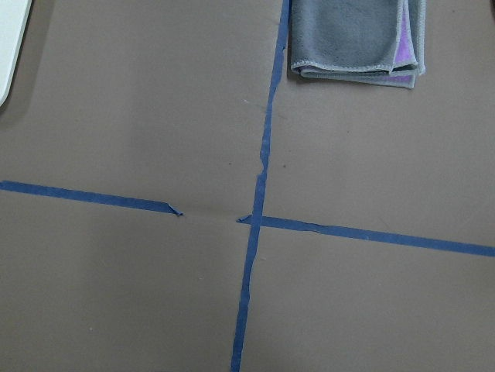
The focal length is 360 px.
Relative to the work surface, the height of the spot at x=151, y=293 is 0.0 inches.
